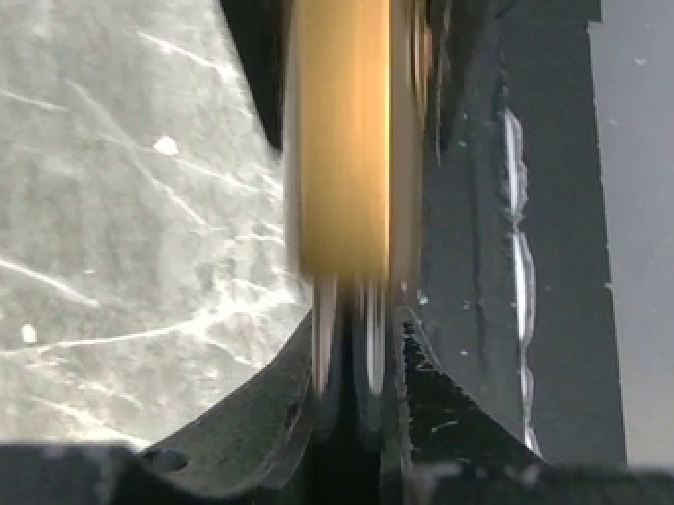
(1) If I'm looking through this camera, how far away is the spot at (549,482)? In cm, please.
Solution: 3 centimeters.
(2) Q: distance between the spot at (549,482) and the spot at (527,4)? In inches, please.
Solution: 16 inches.
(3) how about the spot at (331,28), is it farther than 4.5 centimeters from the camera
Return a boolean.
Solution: True
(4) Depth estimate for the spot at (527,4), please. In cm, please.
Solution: 41 centimeters.
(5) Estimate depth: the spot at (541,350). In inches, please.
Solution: 15 inches.
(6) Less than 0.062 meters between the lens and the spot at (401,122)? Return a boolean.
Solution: False
